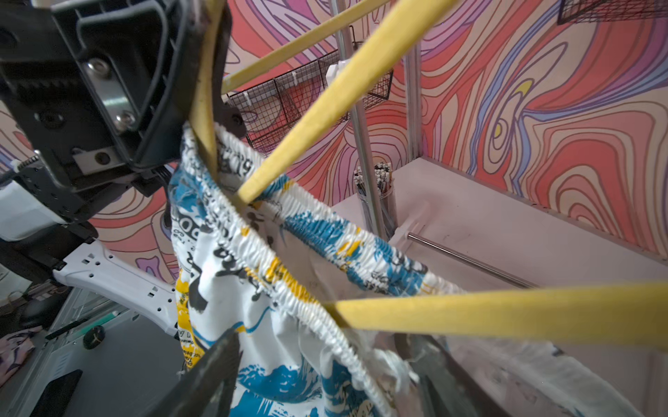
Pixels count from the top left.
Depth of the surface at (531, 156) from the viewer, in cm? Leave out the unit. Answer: 54.9
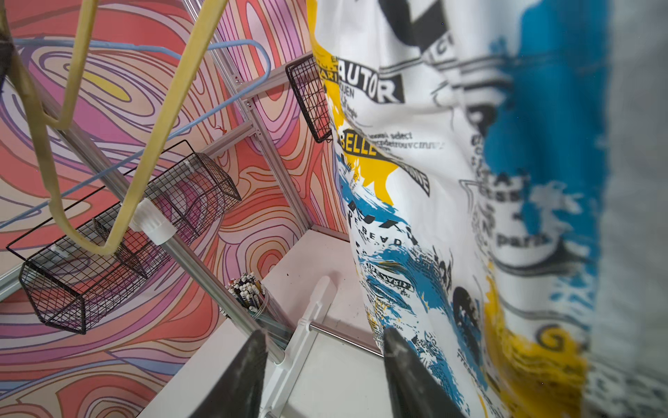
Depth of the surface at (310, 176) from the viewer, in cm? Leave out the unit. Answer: 71.5
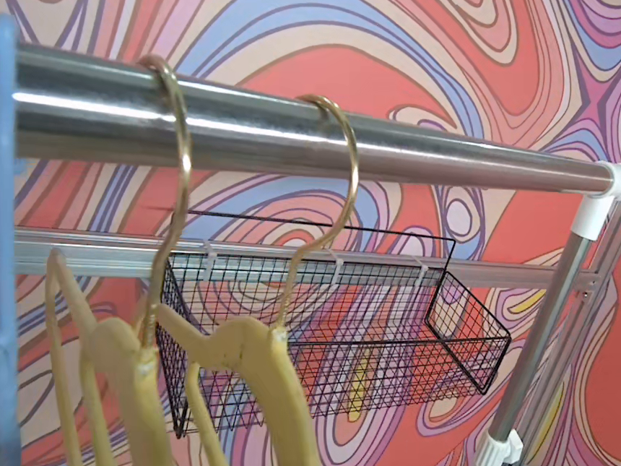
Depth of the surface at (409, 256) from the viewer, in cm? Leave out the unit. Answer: 68.1
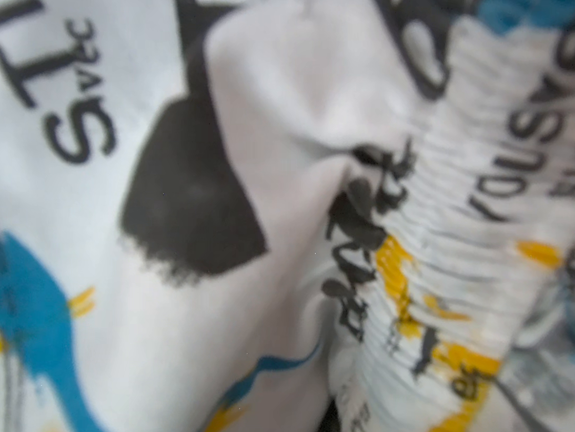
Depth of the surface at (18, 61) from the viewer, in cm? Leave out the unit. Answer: 5.8
